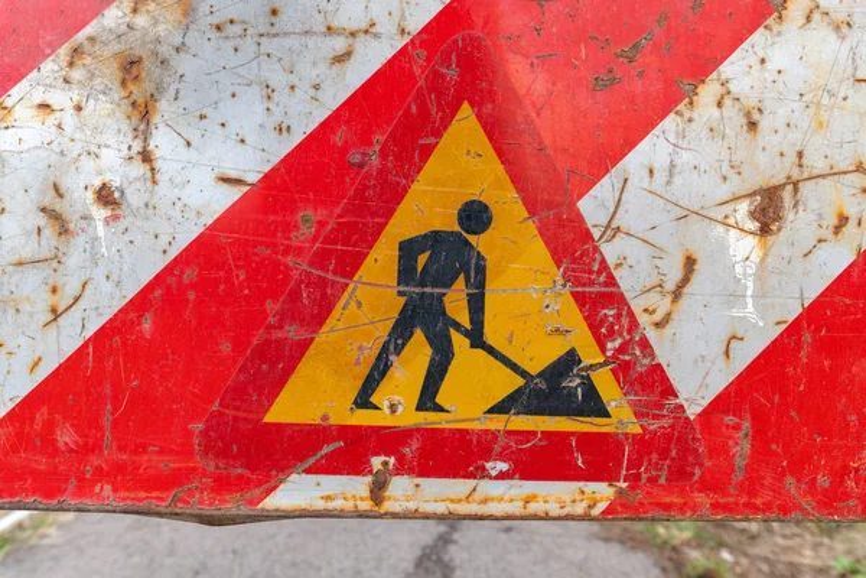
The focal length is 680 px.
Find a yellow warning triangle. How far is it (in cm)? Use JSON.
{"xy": [507, 315], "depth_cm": 37.3}
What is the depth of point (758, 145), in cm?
37.1
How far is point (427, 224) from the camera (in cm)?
37.0
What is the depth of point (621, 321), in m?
0.378
